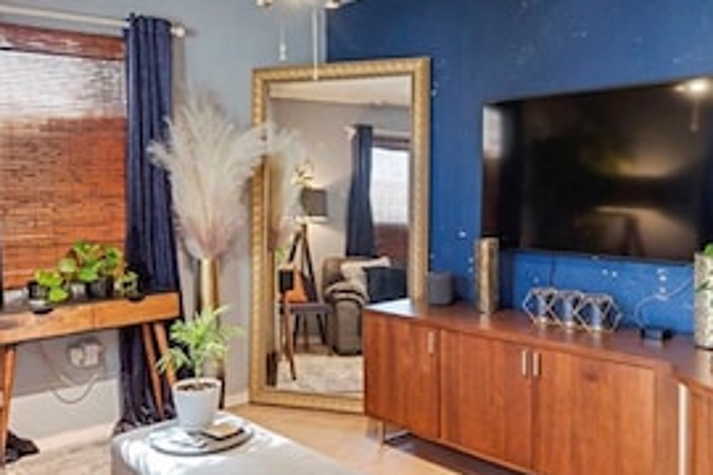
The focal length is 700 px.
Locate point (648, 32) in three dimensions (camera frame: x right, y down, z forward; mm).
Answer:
(1285, -908, 2961)

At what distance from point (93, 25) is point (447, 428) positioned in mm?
2855

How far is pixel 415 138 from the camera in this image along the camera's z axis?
3.96 metres

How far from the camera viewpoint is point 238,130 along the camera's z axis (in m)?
4.46

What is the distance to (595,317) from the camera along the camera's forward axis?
313 cm

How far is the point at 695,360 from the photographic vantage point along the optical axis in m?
2.63

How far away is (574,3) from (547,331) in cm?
154

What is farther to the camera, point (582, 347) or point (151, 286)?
point (151, 286)

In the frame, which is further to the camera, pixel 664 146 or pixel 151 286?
pixel 151 286

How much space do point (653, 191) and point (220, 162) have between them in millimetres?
2322

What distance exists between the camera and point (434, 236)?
3.99m

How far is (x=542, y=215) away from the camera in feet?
11.0

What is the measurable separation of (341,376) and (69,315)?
1594mm

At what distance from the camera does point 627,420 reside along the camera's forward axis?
8.95 ft

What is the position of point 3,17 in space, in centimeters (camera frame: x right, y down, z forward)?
(-184, -117, 362)

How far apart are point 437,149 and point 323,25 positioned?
4.27 feet

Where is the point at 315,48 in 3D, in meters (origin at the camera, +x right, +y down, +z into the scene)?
(-0.27, -1.28, 4.57)

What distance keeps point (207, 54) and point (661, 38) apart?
2673mm

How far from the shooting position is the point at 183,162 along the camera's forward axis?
3990mm

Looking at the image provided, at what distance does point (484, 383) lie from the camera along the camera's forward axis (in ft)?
10.6

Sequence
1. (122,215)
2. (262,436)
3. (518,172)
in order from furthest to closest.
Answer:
1. (122,215)
2. (518,172)
3. (262,436)

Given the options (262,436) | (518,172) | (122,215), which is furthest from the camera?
(122,215)

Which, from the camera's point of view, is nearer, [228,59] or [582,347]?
[582,347]
